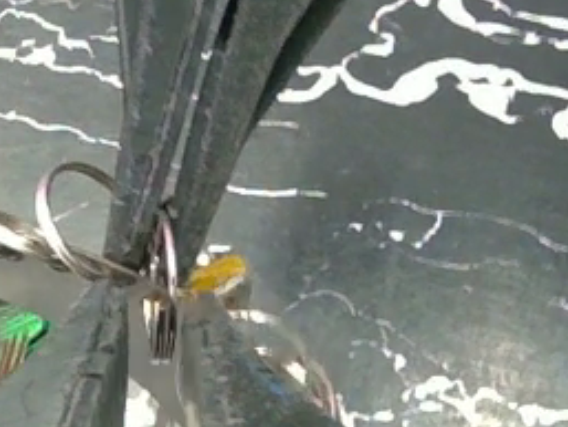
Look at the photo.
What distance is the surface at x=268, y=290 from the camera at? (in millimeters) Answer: 312 mm
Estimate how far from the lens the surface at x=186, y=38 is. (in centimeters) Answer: 13.2 cm
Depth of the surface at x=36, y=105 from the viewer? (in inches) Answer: 13.4 in
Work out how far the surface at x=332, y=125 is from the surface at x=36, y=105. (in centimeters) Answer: 10.8 cm
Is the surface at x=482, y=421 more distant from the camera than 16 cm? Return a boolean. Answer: true
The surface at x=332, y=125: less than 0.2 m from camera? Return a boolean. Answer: false
